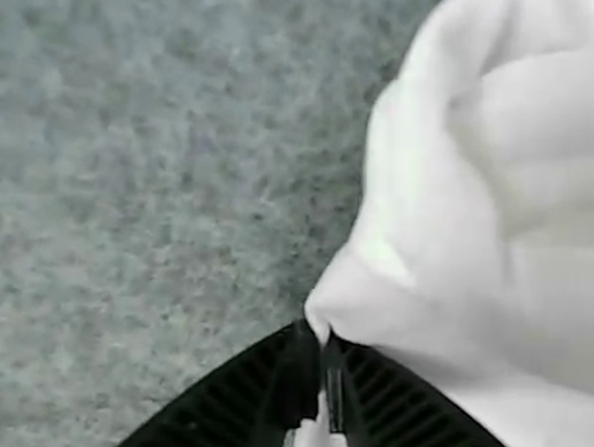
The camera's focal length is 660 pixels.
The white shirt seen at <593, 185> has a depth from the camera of 10.2 centimeters.
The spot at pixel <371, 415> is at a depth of 10.2 centimeters.
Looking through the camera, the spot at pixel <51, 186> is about 11.2 centimeters away.
